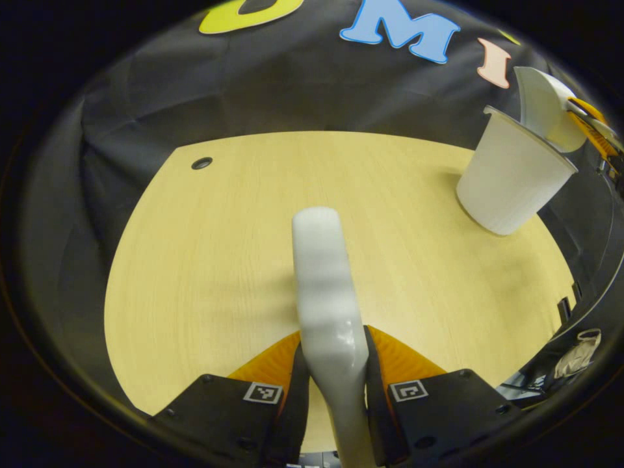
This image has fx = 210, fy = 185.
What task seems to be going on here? Two grippers seem to be handling a long white object and a white container with a lid-like piece, perhaps to put the object inside.
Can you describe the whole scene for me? A gripper with orange and black fingers holds a long white object over a pale wooden table. A white container stands at the right, with another gripper holding a pale, curved piece beside its top. Dark cloth hangs behind the table, with colourful letters along it.
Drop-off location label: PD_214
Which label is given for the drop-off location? PD_214
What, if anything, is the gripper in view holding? It is holding a long, smooth white object with a rounded end.
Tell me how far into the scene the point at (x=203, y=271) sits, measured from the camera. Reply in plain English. I'd say 28.0 cm.
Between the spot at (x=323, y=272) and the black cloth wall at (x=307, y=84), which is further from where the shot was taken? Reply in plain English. The black cloth wall lies farther out.
